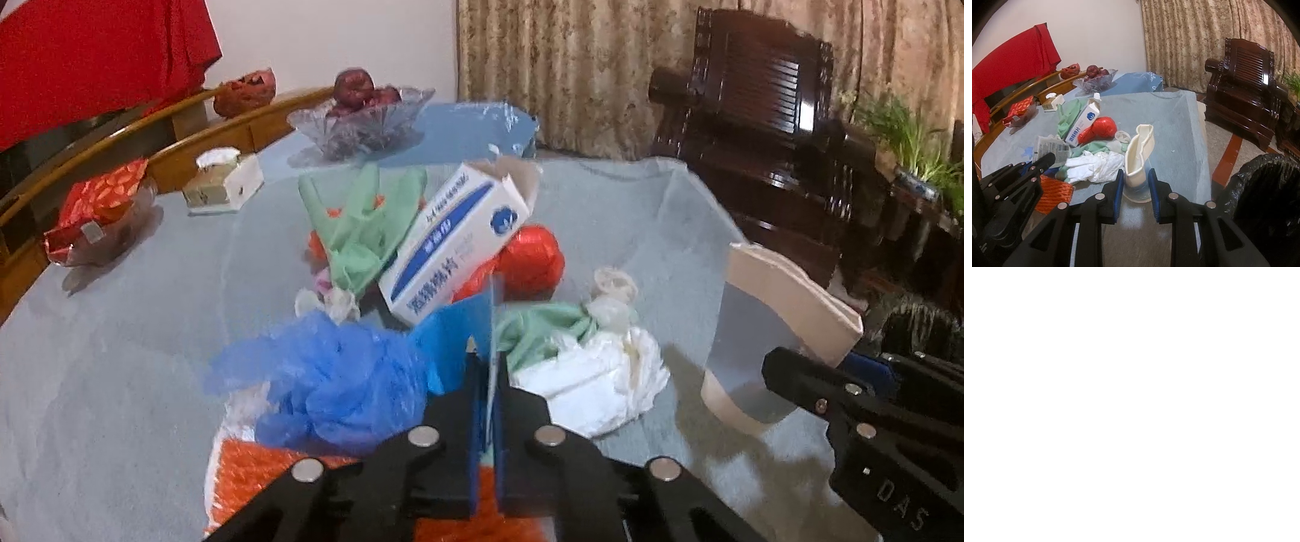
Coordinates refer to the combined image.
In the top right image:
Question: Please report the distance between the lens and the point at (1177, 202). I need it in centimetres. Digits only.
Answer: 7.0

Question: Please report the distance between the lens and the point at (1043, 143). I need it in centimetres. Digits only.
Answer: 14.0

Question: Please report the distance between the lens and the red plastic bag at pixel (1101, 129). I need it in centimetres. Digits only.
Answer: 25.6

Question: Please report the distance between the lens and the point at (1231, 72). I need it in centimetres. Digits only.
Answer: 102.0

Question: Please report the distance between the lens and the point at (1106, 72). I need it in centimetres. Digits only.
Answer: 62.6

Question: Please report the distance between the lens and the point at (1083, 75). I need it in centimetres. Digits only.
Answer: 121.3

